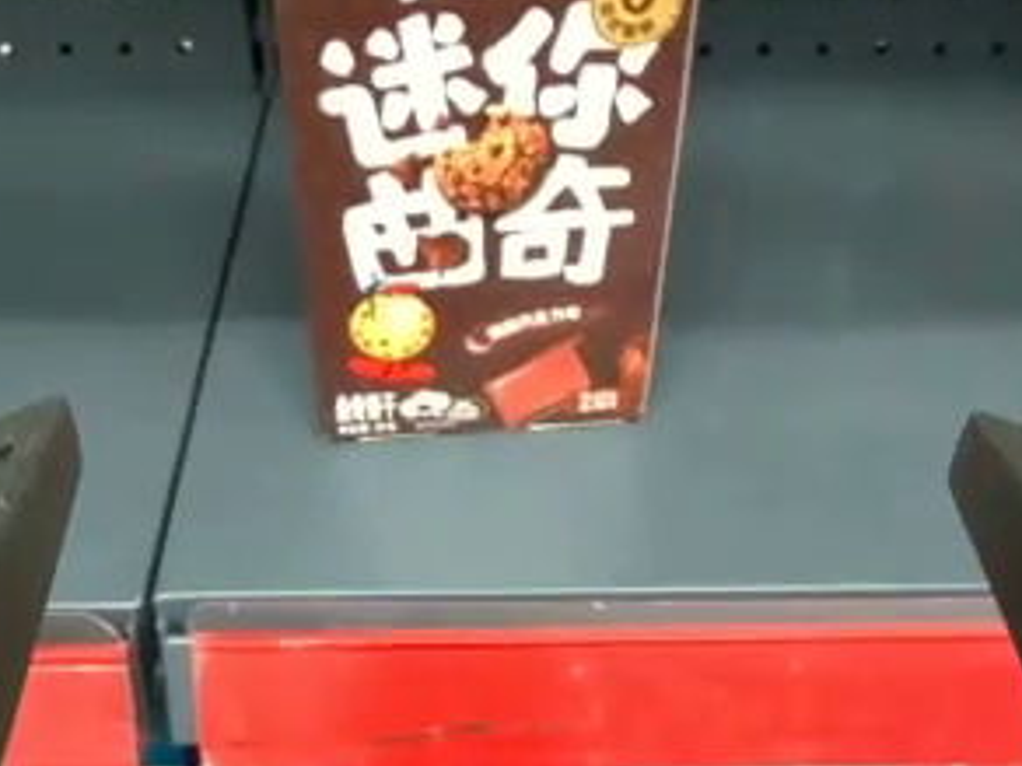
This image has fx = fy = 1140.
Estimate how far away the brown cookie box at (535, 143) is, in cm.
25.4
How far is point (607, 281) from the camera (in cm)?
27.8
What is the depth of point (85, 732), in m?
0.270
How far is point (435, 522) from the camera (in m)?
0.284
